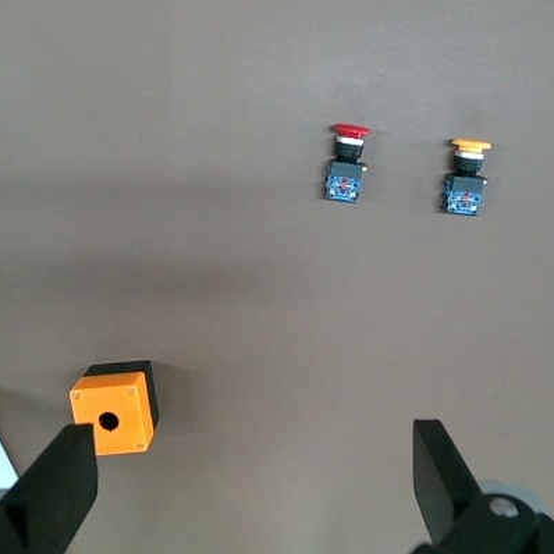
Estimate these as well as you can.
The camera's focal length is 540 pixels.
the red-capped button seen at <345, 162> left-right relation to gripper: Right.
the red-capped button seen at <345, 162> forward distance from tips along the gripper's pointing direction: 40.0 centimeters.
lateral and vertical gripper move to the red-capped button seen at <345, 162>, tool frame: 7.2 centimeters to the right, 8.8 centimeters up.
